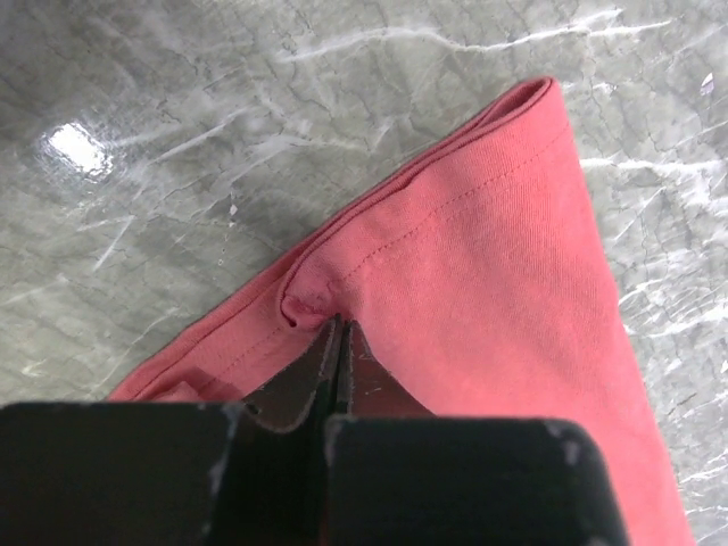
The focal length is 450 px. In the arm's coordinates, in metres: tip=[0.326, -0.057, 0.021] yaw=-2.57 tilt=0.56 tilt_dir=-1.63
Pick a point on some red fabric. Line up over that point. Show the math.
Red fabric: at (466, 264)
Spot straight below the gripper: (334, 311)
Error right in the image ≈ 0.048 m
Error up in the image ≈ 0.015 m
Image right, in the arm's axes = (cos(yaw), sin(yaw)) = (cos(-2.57), sin(-2.57)) = (-0.841, -0.541)
Image up, in the arm's axes = (-sin(yaw), cos(yaw)) = (0.541, -0.841)
Move = error right × image right + error up × image up = 0.048 × (-0.841, -0.541) + 0.015 × (0.541, -0.841) = (-0.032, -0.039) m
Target = tip + move = (0.326, -0.057) + (-0.032, -0.039) = (0.294, -0.096) m
Distance to move = √((-0.032)² + (-0.039)²) = 0.050 m
Lined up to begin with (within 0.02 m)? 0.050 ≥ 0.02, so no
